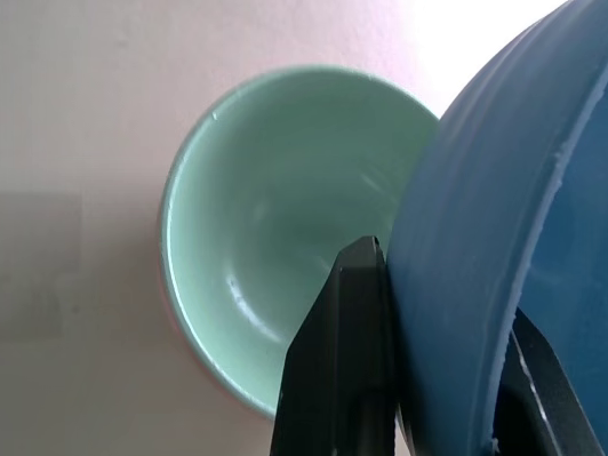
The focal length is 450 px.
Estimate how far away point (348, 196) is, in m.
0.192
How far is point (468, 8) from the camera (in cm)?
33.0
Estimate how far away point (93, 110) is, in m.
0.182
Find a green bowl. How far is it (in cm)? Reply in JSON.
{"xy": [232, 249], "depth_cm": 16.7}
